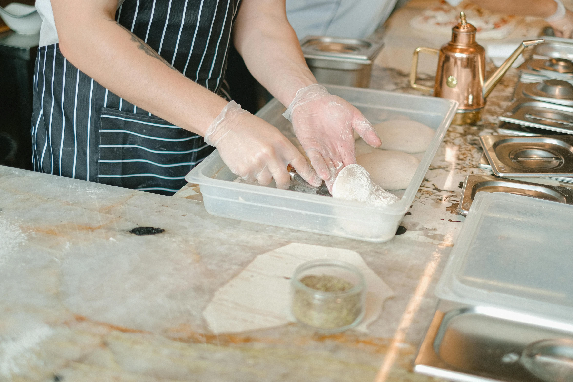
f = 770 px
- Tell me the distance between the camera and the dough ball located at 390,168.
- about 125.9 centimetres
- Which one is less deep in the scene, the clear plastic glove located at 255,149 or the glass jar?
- the glass jar
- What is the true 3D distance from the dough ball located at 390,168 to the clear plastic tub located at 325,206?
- about 23.2 centimetres
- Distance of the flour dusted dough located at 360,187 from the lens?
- about 110.1 centimetres
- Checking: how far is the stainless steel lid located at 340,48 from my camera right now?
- about 172.1 centimetres
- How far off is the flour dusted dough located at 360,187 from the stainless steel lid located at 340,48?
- about 69.5 centimetres
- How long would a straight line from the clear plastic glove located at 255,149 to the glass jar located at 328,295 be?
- about 32.7 centimetres
